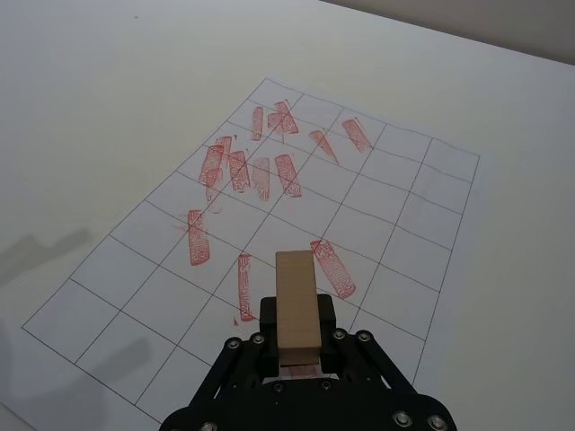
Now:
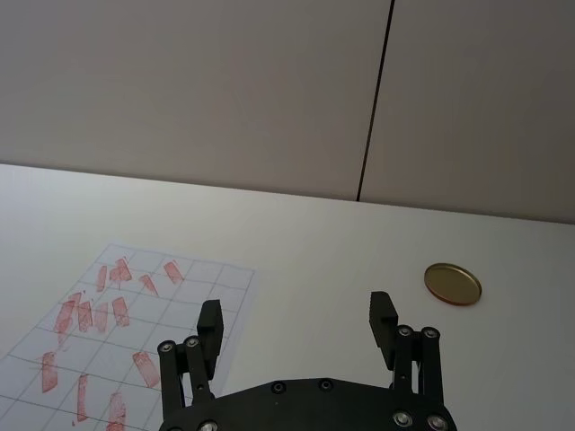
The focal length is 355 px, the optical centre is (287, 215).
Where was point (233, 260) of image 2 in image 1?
[445, 135]
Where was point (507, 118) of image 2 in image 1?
out of view
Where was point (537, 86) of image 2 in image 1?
out of view
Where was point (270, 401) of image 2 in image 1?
on the gripper
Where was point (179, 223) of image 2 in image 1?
[359, 66]
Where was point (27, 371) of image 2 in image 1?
[169, 229]
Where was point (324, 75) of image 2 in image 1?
out of view
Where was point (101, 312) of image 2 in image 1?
[260, 170]
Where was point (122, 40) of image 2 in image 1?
out of view
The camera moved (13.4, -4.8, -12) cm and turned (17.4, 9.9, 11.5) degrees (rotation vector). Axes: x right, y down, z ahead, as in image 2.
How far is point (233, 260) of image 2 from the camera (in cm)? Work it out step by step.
Match in image 1: (445, 135)
Lens distortion: small
Corrected for the turn = (445, 135) rotated by (-17.4, -9.9, -11.5) degrees = (366, 224)
Shift in x = 366 - 233 = 133 px
Pixels from centre = 366 - 287 = 79 px
Depth = (focal length · move right - pixels from centre · move ahead) / shift = (355 · 13.4 - 79 · (-12)) / 133 = (4757 - (-948)) / 133 = 5705 / 133 = 42.9 cm
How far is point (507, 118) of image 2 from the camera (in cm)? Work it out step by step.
Match in image 1: out of view, so can't triangulate
Depth by eye ≈ 42.6 cm
